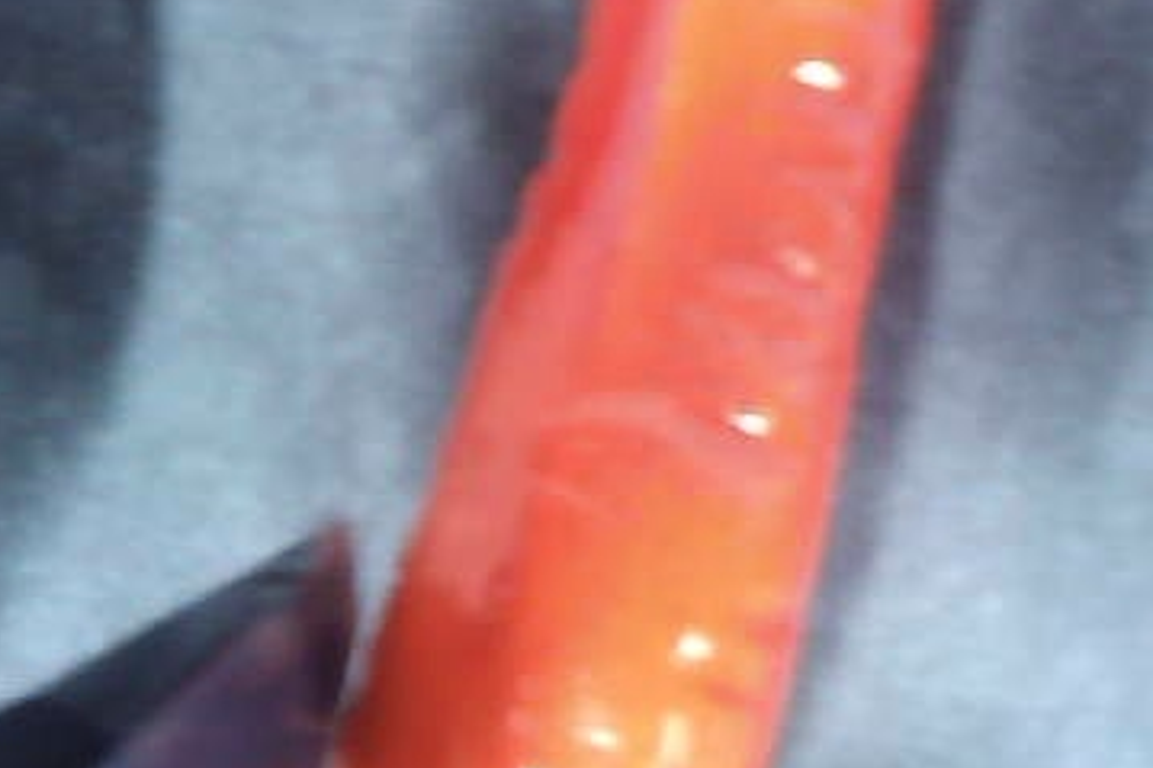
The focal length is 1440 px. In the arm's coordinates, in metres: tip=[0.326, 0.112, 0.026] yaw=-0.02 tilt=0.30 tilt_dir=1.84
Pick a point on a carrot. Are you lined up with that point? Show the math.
Carrot: at (563, 731)
Going straight down, the gripper lands at: (769, 564)
Offset right in the image ≈ -0.015 m
Offset up in the image ≈ -0.009 m
Image right, in the arm's axes = (cos(yaw), sin(yaw)) = (cos(-0.02), sin(-0.02)) = (1.000, -0.020)
Image up, in the arm's axes = (-sin(yaw), cos(yaw)) = (0.020, 1.000)
Move = offset right · image right + offset up · image up = -0.015 · (1.000, -0.020) + (-0.009) · (0.020, 1.000) = (-0.015, -0.009) m
Target = tip + move = (0.326, 0.112) + (-0.015, -0.009) = (0.311, 0.103) m
Length of the move = √((-0.015)² + (-0.009)²) = 0.017 m
Lined up (within 0.02 m)? 0.017 < 0.02, so yes
